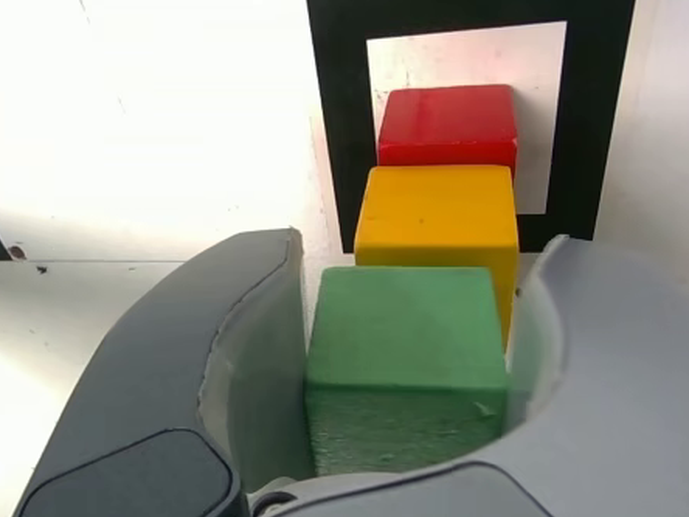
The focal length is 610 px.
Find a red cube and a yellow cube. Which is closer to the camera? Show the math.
Red cube: pixel (460, 126), depth ≈ 18.0 cm
Yellow cube: pixel (429, 216), depth ≈ 15.8 cm
Comparison: 15.8 < 18.0
Closer: yellow cube
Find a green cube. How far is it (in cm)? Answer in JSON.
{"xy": [404, 367], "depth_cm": 11.3}
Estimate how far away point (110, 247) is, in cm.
28.4
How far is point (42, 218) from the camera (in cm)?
28.1
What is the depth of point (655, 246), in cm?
22.6
